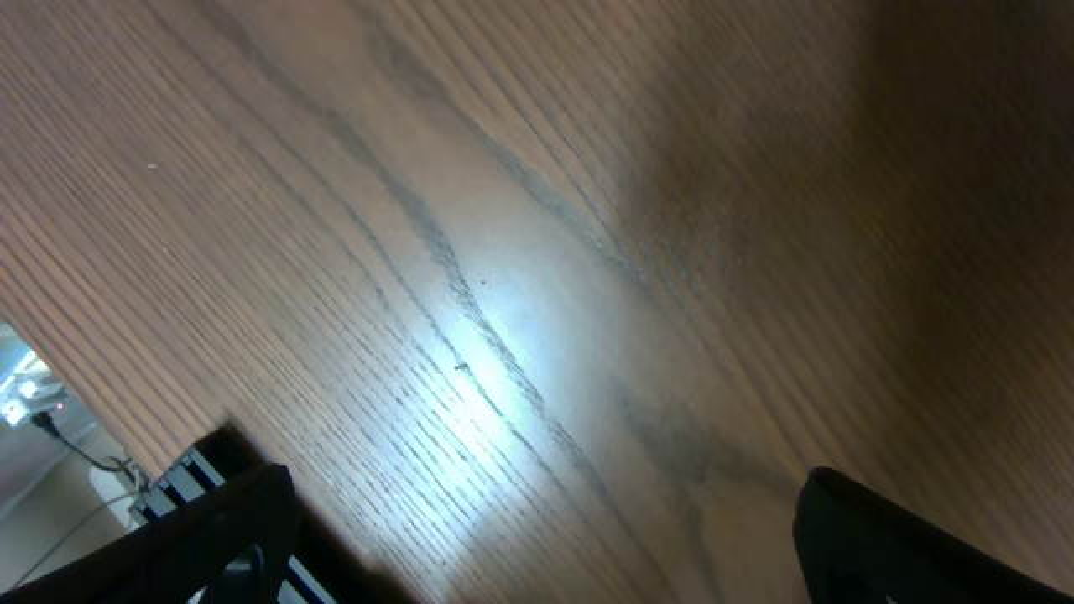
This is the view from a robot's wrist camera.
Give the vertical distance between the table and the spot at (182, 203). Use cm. 0.0 cm
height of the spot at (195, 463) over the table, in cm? 1.9 cm
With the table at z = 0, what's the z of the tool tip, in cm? 13.9 cm
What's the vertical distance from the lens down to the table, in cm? 22.6 cm
